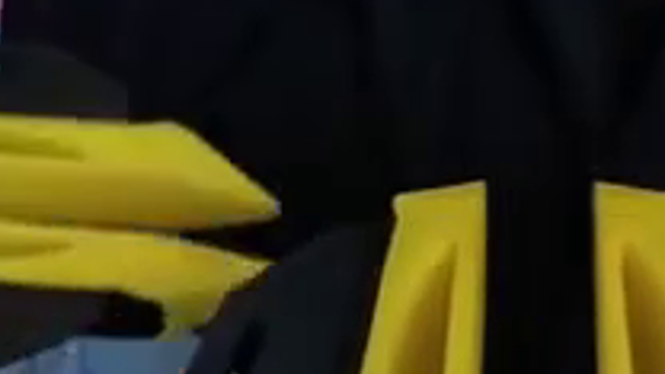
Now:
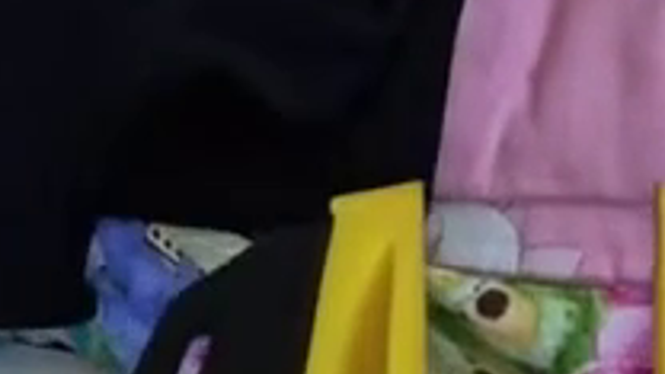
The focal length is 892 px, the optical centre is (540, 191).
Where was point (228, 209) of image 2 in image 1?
out of view
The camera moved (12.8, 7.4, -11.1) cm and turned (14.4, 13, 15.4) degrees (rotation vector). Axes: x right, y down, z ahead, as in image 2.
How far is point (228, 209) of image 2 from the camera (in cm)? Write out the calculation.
Same point in image 1: out of view, so can't triangulate
Estimated depth ≈ 28.8 cm
